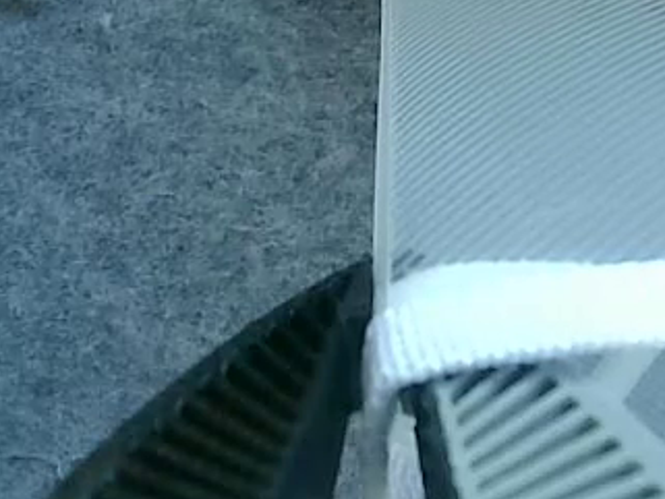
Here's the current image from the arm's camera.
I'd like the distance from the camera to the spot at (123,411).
The depth is 28.8 centimeters.
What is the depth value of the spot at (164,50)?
Around 28.5 centimeters.
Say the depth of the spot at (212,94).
That's 28.4 centimeters.
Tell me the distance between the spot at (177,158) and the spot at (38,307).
My estimate is 6.0 centimeters.
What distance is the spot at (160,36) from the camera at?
Somewhere near 28.5 centimeters.
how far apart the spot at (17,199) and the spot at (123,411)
That's roughly 7.1 centimeters.
